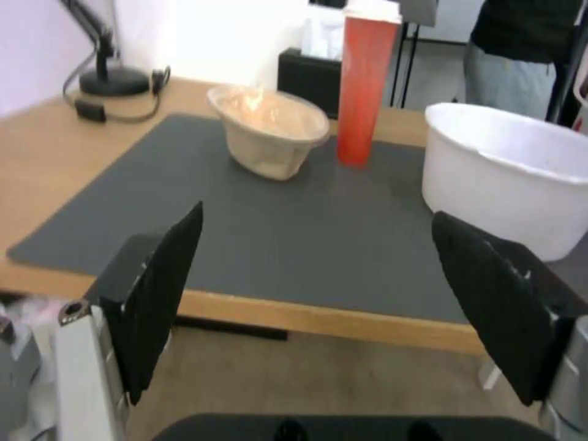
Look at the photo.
- Report the point-to-point distance between the red drink cup near column 365, row 86 and the big white bowl near column 508, row 171. Reply in plain English.
- distance from the red drink cup near column 365, row 86 to the big white bowl near column 508, row 171 is roughly 21.5 centimeters
- As seen in the photo, which lies farther from the camera: the red drink cup near column 365, row 86 or the big white bowl near column 508, row 171? Reply in plain English.
- Between the red drink cup near column 365, row 86 and the big white bowl near column 508, row 171, the object deeper in the scene is the red drink cup.
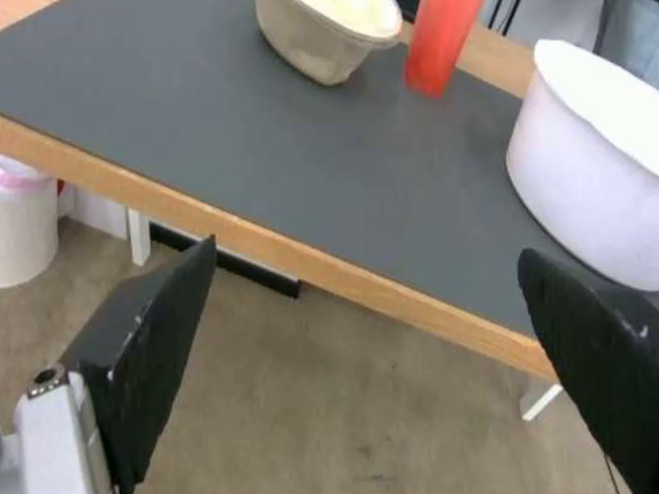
- Report the point-to-point distance between the spot at pixel column 190, row 3 and the white bowl near column 610, row 180. Reply in plain English.
- distance from the spot at pixel column 190, row 3 to the white bowl near column 610, row 180 is roughly 41.5 centimeters
- As seen in the photo, which lies farther from the camera: the white bowl near column 610, row 180 or the white bin near column 1, row 228? Reply in plain English.
- Between the white bowl near column 610, row 180 and the white bin near column 1, row 228, the object deeper in the scene is the white bin.
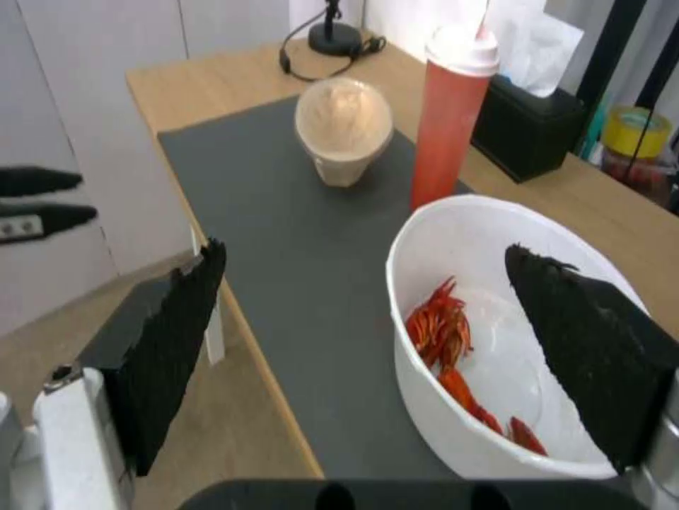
- Report the point-to-point distance between the beige bowl near column 344, row 130 and the spot at pixel column 233, row 168. Reply in plain English.
- distance from the beige bowl near column 344, row 130 to the spot at pixel column 233, row 168 is roughly 20.1 centimeters
- As seen in the photo, which lies farther from the camera: the beige bowl near column 344, row 130 or the big white bowl near column 495, row 353? Reply in plain English.
- Between the beige bowl near column 344, row 130 and the big white bowl near column 495, row 353, the object deeper in the scene is the beige bowl.
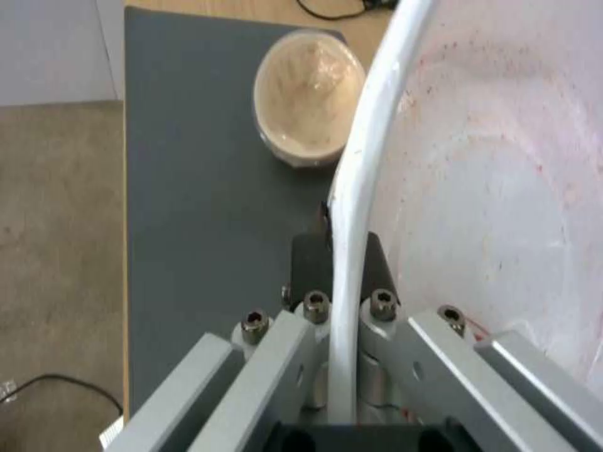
- Report the point-to-point distance between the spot at pixel column 68, row 306 and the inner wall near column 503, row 170. Reply in plain English.
- distance from the spot at pixel column 68, row 306 to the inner wall near column 503, row 170 is roughly 118.0 centimeters
- As seen in the photo, which lies farther from the camera: the spot at pixel column 114, row 79 or the inner wall near column 503, row 170? Reply in plain English.
- Between the spot at pixel column 114, row 79 and the inner wall near column 503, row 170, the object deeper in the scene is the spot at pixel column 114, row 79.
